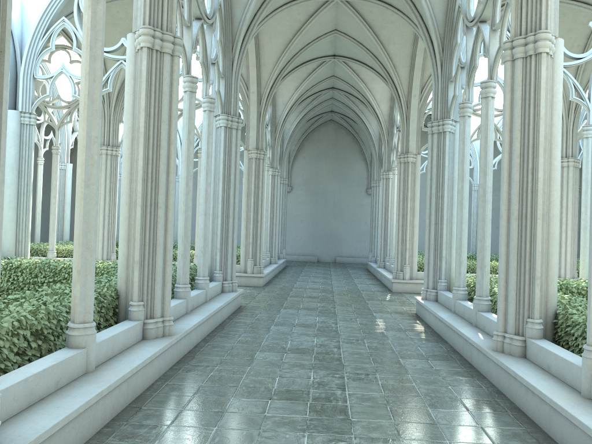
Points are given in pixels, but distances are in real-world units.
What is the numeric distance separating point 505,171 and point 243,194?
10.3m

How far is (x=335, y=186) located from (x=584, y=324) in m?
22.9

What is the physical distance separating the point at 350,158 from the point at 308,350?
848 inches

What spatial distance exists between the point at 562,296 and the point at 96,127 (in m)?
6.08

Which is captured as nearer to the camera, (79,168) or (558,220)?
(79,168)

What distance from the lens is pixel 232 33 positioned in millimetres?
10739

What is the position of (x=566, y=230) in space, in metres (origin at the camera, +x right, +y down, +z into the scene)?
(7.82, 0.26, 14.83)

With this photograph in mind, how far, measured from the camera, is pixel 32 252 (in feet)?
53.6

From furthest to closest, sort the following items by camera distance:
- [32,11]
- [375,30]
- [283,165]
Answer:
[283,165]
[375,30]
[32,11]

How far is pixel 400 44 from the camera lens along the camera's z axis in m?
14.4

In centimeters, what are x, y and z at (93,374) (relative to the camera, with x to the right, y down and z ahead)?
(-181, 137, 460)

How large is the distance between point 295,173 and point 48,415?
984 inches

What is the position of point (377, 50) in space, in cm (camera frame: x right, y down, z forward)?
(237, -497, 1487)

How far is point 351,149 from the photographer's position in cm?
2804

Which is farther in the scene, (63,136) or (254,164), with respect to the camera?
(63,136)

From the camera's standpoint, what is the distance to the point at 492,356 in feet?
19.3

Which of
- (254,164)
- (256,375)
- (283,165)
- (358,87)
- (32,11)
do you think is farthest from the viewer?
(283,165)

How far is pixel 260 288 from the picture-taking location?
48.5 ft

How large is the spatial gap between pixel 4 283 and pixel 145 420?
711 centimetres

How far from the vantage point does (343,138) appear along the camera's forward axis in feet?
92.2

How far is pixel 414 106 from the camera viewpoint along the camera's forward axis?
15.0 metres

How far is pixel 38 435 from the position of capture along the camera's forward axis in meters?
3.25
